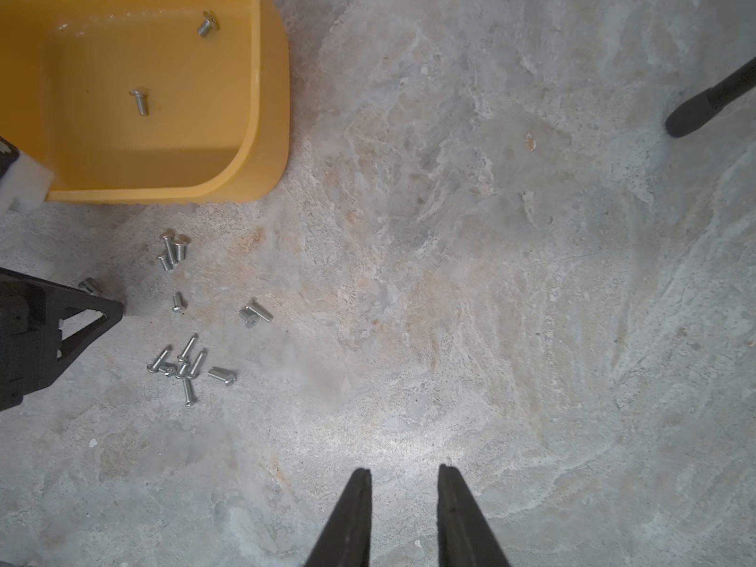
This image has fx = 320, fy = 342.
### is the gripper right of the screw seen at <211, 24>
yes

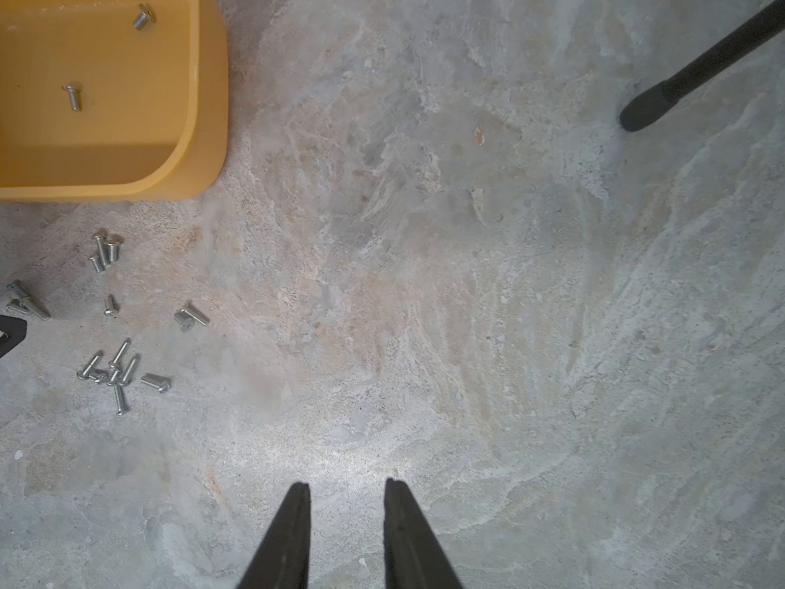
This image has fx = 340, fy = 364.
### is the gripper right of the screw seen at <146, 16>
yes

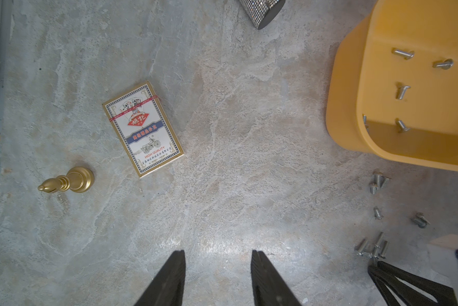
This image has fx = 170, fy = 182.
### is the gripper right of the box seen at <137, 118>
yes

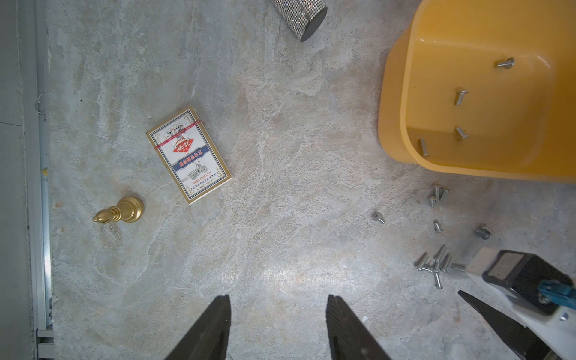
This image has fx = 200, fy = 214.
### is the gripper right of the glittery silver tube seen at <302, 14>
no

